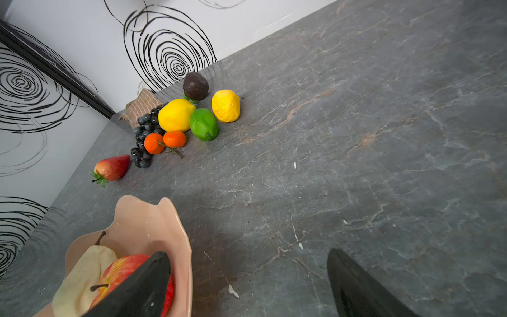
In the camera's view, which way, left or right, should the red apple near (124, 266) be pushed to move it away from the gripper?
Left.
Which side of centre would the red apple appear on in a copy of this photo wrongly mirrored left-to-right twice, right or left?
Left.
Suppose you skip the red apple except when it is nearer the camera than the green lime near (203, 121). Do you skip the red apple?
No.
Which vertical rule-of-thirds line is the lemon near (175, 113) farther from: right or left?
Right.
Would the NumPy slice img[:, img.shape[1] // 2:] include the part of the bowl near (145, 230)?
No.
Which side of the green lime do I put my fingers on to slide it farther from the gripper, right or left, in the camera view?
Right.
